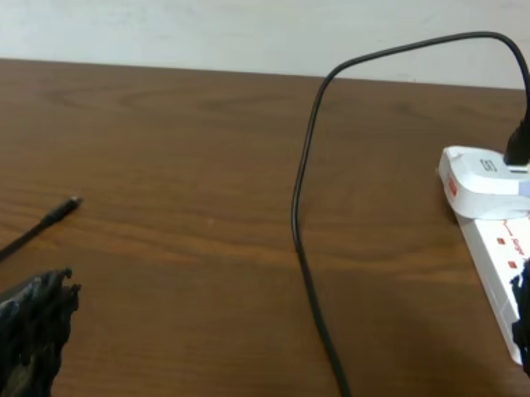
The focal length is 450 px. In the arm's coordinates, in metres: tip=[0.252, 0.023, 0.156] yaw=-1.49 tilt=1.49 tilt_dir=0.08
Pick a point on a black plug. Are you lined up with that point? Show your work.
Black plug: pixel (518, 151)
Spot straight below the gripper: below the image
Gap right in the image ≈ 0.183 m
Gap up in the image ≈ 0.237 m
Image right, in the arm's axes = (cos(yaw), sin(yaw)) = (cos(-1.49), sin(-1.49)) = (0.081, -0.997)
Image up, in the arm's axes = (-sin(yaw), cos(yaw)) = (0.997, 0.081)
Move = gap right · image right + gap up · image up = 0.183 · (0.081, -0.997) + 0.237 · (0.997, 0.081) = (0.251, -0.163) m
Goal = tip + move = (0.252, 0.023) + (0.251, -0.163) = (0.503, -0.140) m
Distance to move = √(0.251² + (-0.163)²) = 0.299 m
Lined up (within 0.02 m)? 0.299 ≥ 0.02, so no
